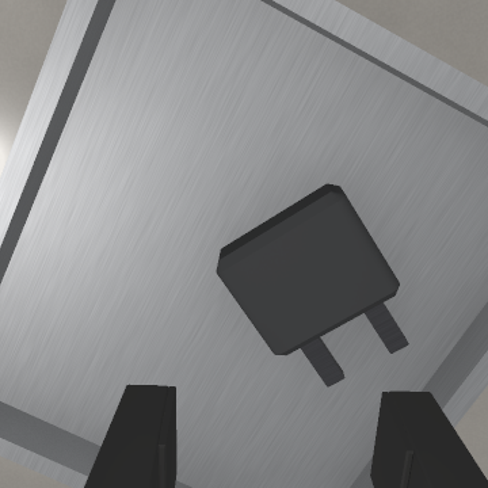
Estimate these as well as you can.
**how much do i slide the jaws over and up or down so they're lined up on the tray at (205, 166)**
left by 0.017 metres, then up by 0.038 metres

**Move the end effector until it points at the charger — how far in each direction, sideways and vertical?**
right by 0.013 metres, then up by 0.011 metres

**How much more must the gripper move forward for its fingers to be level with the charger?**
0.051 metres

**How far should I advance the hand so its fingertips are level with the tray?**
0.069 metres

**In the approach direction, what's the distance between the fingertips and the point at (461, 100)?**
0.053 metres

